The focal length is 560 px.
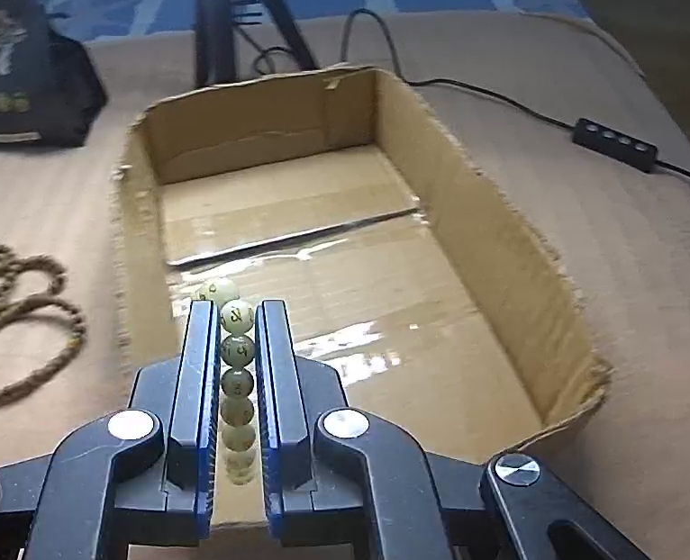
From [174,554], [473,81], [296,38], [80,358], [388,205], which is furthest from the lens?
[473,81]

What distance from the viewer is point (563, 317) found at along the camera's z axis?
0.226 m

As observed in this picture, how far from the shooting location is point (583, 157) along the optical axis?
1.245ft

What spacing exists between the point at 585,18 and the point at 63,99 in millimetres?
569

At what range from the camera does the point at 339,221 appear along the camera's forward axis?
33.1 cm

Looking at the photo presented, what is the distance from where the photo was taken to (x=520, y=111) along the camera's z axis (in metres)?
0.418

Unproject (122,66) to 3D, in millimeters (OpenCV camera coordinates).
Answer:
(-211, -203, 472)

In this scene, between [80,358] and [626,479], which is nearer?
[626,479]

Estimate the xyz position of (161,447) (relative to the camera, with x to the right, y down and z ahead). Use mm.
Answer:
(-26, 26, 76)

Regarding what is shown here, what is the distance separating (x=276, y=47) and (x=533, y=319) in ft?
1.174

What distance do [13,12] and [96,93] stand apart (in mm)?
106

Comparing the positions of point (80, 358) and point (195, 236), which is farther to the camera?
point (195, 236)

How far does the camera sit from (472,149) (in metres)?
0.385

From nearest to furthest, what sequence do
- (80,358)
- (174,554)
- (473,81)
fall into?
(174,554)
(80,358)
(473,81)

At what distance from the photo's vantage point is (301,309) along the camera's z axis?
29.1cm

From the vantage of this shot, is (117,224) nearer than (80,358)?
Yes

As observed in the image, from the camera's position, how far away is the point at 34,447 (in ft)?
0.770

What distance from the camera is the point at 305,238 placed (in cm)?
32.3

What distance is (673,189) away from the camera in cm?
35.6

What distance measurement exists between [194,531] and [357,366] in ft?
0.653

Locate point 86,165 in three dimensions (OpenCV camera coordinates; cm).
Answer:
(-19.4, -8.3, 37.7)

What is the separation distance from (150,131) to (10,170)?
5.96 inches

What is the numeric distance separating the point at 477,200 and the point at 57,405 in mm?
239
